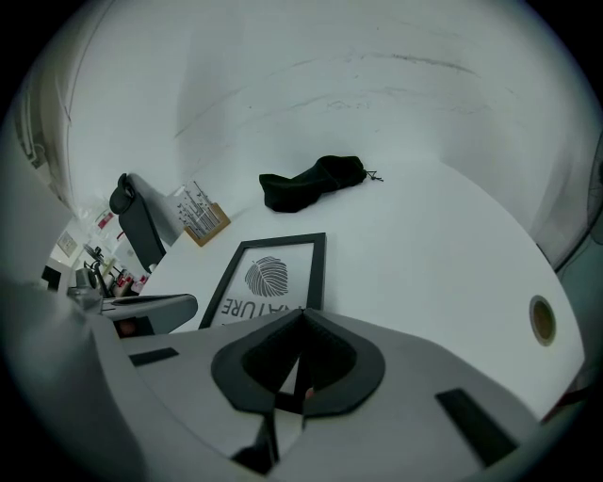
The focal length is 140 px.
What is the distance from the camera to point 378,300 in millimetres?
136

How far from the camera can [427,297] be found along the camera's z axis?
0.12 m

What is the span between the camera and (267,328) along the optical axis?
7.8 centimetres

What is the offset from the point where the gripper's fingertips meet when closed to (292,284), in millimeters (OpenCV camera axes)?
(-4, 1, 62)

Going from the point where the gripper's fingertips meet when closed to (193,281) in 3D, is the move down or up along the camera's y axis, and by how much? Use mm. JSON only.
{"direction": "down", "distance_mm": 28}

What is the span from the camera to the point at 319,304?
0.14m

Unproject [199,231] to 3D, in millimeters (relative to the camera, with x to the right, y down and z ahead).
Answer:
(-258, -23, 314)

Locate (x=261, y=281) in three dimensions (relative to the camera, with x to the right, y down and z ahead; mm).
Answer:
(-55, 55, 185)

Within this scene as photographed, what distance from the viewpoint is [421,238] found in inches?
6.61

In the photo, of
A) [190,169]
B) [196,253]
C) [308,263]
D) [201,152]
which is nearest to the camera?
[308,263]

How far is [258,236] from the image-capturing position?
0.27 m

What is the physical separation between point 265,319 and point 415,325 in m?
0.14

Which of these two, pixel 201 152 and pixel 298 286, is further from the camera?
pixel 201 152

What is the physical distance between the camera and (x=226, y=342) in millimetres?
59

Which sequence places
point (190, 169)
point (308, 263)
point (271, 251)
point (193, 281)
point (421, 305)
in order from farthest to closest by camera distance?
point (190, 169) > point (193, 281) > point (271, 251) > point (308, 263) > point (421, 305)

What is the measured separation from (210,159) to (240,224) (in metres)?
0.34

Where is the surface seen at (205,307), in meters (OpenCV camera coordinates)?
(-0.150, 0.105, 0.186)

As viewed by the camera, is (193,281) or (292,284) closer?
(292,284)

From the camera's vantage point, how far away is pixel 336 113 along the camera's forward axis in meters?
0.31

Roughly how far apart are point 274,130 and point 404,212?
40.5cm

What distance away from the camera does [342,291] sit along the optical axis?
0.15 metres

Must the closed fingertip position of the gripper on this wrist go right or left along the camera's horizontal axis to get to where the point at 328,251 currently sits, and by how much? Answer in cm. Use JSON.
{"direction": "right", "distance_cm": 4.4}

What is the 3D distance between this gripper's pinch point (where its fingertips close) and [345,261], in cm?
10.1

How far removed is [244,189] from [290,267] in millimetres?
441

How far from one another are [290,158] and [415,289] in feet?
1.49

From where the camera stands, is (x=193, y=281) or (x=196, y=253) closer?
(x=193, y=281)

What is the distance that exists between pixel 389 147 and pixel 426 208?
0.875 feet
